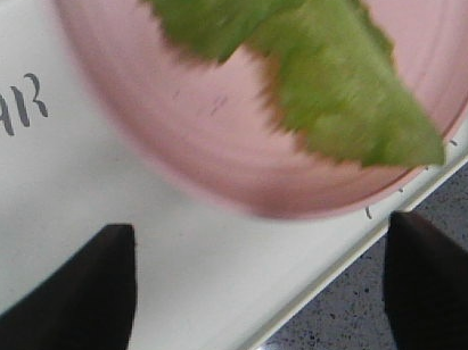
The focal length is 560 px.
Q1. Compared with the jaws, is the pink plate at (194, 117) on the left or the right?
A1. Left.

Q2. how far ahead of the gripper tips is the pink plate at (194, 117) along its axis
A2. 2.8 inches.

